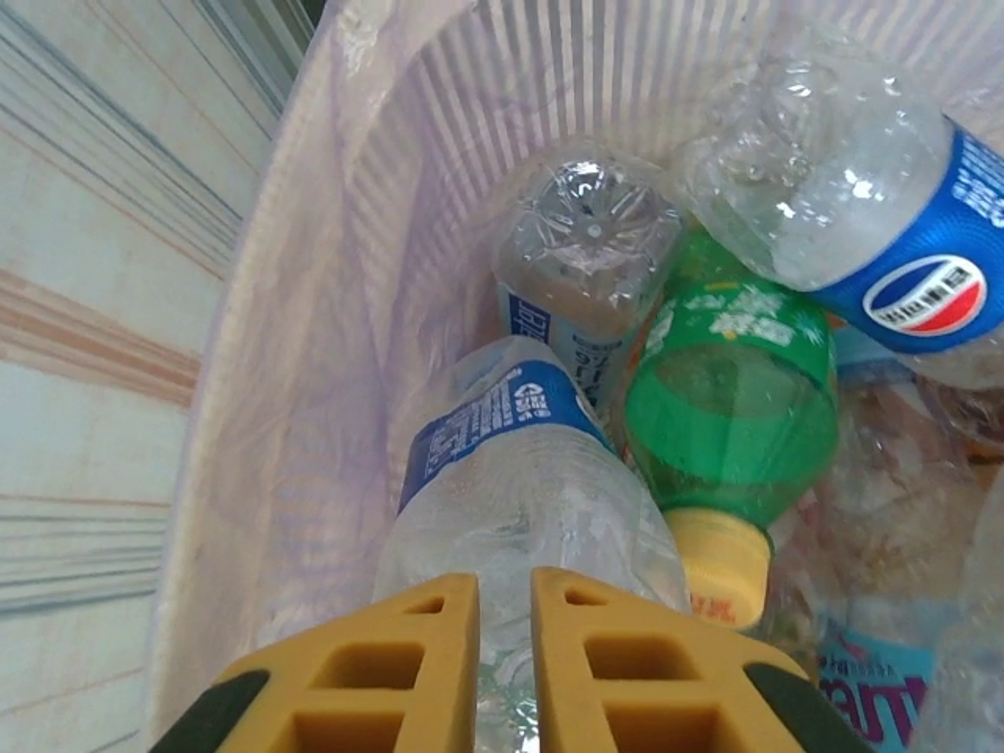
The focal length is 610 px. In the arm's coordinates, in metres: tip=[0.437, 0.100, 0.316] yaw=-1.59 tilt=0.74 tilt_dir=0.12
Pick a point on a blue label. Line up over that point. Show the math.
Blue label: at (929, 297)
Where the gripper would land: (513, 587)
Error right in the image: about 0.102 m
Error up in the image: about 0.068 m
Image right, in the arm's axes = (cos(yaw), sin(yaw)) = (cos(-1.59), sin(-1.59)) = (-0.019, -1.000)
Image up, in the arm's axes = (-sin(yaw), cos(yaw)) = (1.000, -0.019)
Move = error right * image right + error up * image up = 0.102 * (-0.019, -1.000) + 0.068 * (1.000, -0.019) = (0.066, -0.103) m
Goal = tip + move = (0.437, 0.100) + (0.066, -0.103) = (0.503, -0.003) m
Length of the move = sqrt(0.066^2 + (-0.103)^2) = 0.122 m
Already lined up (within 0.02 m)? 0.122 >= 0.02, so no
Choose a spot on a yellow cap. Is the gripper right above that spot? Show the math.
Yellow cap: at (723, 549)
Where the gripper would land: (513, 587)
Error right in the image: about 0.046 m
Error up in the image: about 0.007 m
Image right, in the arm's axes = (cos(yaw), sin(yaw)) = (cos(-1.59), sin(-1.59)) = (-0.019, -1.000)
Image up, in the arm's axes = (-sin(yaw), cos(yaw)) = (1.000, -0.019)
Move = error right * image right + error up * image up = 0.046 * (-0.019, -1.000) + 0.007 * (1.000, -0.019) = (0.006, -0.046) m
Goal = tip + move = (0.437, 0.100) + (0.006, -0.046) = (0.443, 0.054) m
Length of the move = sqrt(0.006^2 + (-0.046)^2) = 0.046 m
Lined up (within 0.02 m)? 0.046 >= 0.02, so no
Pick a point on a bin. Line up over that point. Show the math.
Bin: at (427, 102)
Where the gripper would land: (513, 587)
Error right in the image: about -0.021 m
Error up in the image: about 0.110 m
Image right, in the arm's axes = (cos(yaw), sin(yaw)) = (cos(-1.59), sin(-1.59)) = (-0.019, -1.000)
Image up, in the arm's axes = (-sin(yaw), cos(yaw)) = (1.000, -0.019)
Move = error right * image right + error up * image up = -0.021 * (-0.019, -1.000) + 0.110 * (1.000, -0.019) = (0.110, 0.019) m
Goal = tip + move = (0.437, 0.100) + (0.110, 0.019) = (0.547, 0.119) m
Length of the move = sqrt(0.110^2 + 0.019^2) = 0.112 m
Already lined up (within 0.02 m)? 0.112 >= 0.02, so no
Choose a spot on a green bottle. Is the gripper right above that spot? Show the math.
Green bottle: at (730, 408)
Where the gripper would land: (513, 587)
Error right in the image: about 0.052 m
Error up in the image: about 0.042 m
Image right, in the arm's axes = (cos(yaw), sin(yaw)) = (cos(-1.59), sin(-1.59)) = (-0.019, -1.000)
Image up, in the arm's axes = (-sin(yaw), cos(yaw)) = (1.000, -0.019)
Move = error right * image right + error up * image up = 0.052 * (-0.019, -1.000) + 0.042 * (1.000, -0.019) = (0.041, -0.053) m
Goal = tip + move = (0.437, 0.100) + (0.041, -0.053) = (0.478, 0.047) m
Length of the move = sqrt(0.041^2 + (-0.053)^2) = 0.067 m
Lined up (within 0.02 m)? 0.067 >= 0.02, so no
